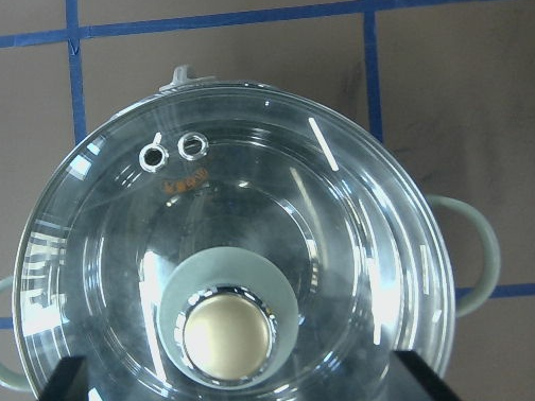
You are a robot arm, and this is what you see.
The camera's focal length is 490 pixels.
Operator: Please give the three-axis offset from the jaws to the lid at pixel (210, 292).
Robot: Left by 1 centimeter, up by 0 centimeters, forward by 6 centimeters
